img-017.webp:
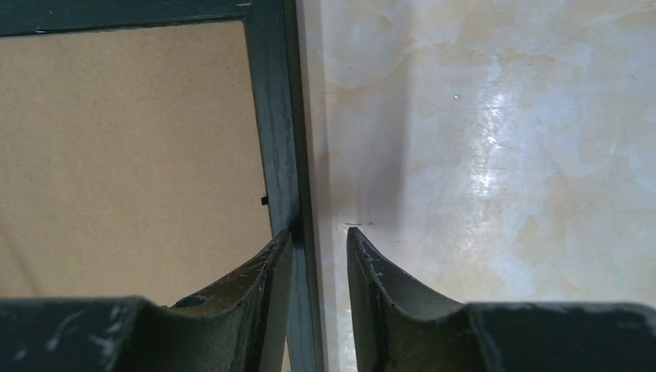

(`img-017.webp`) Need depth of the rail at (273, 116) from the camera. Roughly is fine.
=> 0.14 m
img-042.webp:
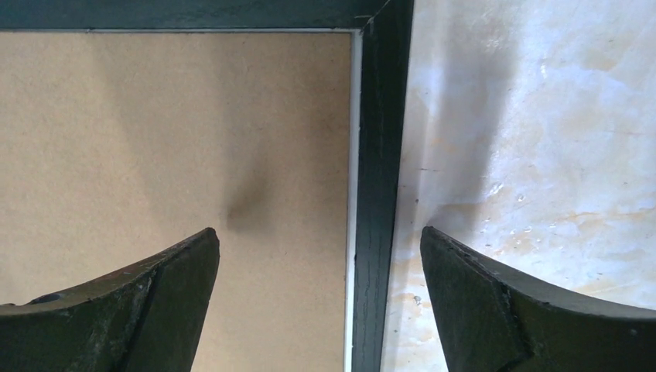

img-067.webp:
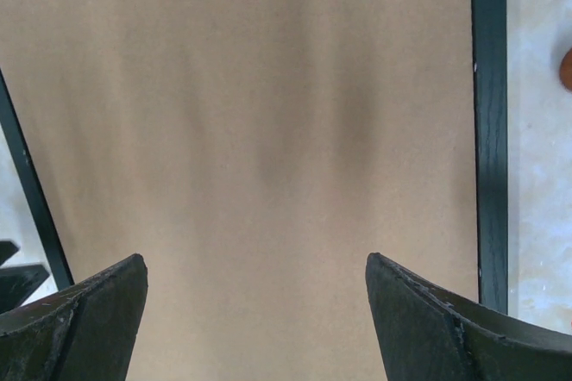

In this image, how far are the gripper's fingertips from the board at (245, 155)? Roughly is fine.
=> 0.12 m
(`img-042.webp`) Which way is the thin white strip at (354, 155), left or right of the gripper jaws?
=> right
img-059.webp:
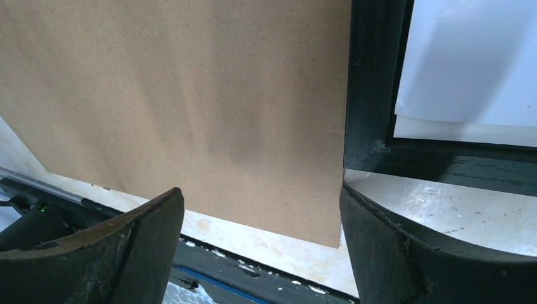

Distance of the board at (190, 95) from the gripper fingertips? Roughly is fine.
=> 0.06 m
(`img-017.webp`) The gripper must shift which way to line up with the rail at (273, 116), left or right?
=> left
